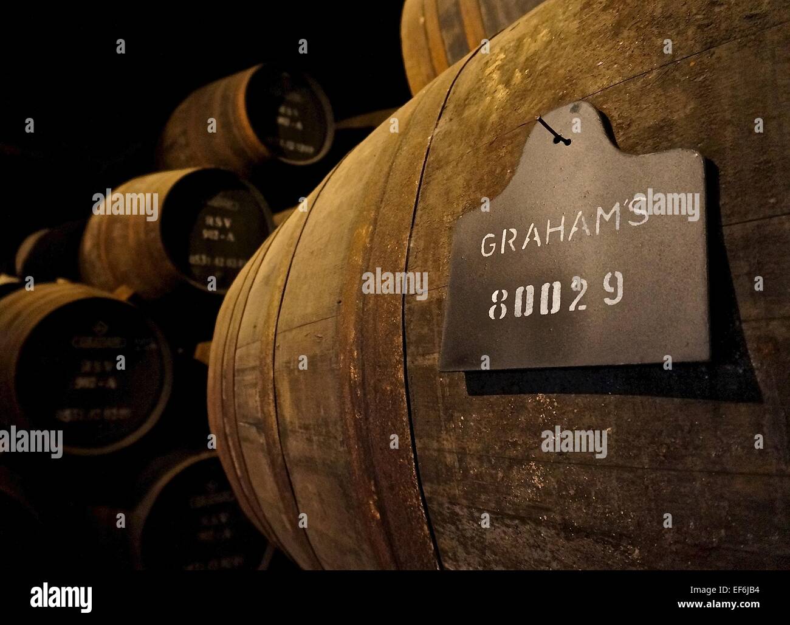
How far back from the lens is the wooden barrel seen at (176, 234)? I need it in meters.
=> The wooden barrel seen at (176, 234) sits 3.71 metres from the camera.
